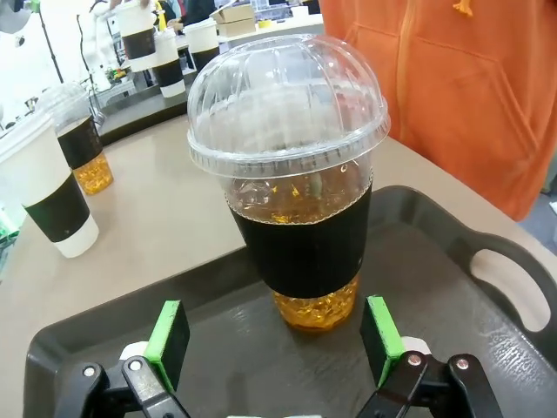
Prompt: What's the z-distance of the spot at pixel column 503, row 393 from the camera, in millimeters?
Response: It's roughly 145 millimeters from the lens.

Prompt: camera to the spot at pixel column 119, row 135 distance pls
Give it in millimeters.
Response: The depth is 593 millimeters.

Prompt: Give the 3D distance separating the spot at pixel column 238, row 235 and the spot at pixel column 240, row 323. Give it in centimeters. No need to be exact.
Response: About 10 centimeters.

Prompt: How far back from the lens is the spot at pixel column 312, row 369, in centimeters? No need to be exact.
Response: I'd say 19 centimeters.

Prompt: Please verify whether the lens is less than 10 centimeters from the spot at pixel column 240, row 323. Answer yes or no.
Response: No

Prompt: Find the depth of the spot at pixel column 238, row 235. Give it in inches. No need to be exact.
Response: 12 inches.

